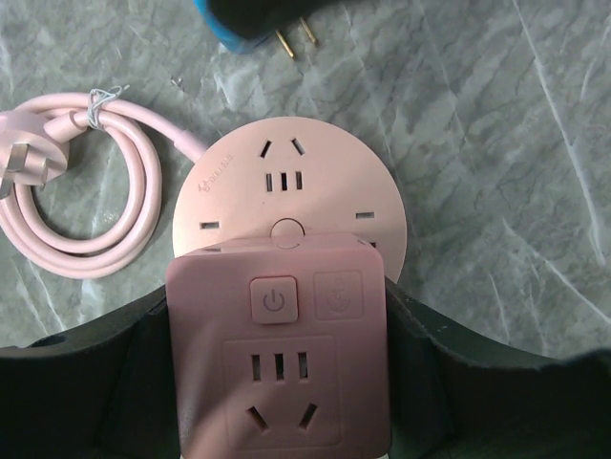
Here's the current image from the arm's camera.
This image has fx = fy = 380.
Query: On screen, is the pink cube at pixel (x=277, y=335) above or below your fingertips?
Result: The pink cube at pixel (x=277, y=335) appears below the fingertips in the frame.
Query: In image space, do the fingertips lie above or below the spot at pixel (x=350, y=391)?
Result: In the frame, the fingertips are above the spot at pixel (x=350, y=391).
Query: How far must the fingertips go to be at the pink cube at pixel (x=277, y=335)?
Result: That's about 2.0 in.
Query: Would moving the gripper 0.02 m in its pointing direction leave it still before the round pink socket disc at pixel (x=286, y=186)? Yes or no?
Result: yes
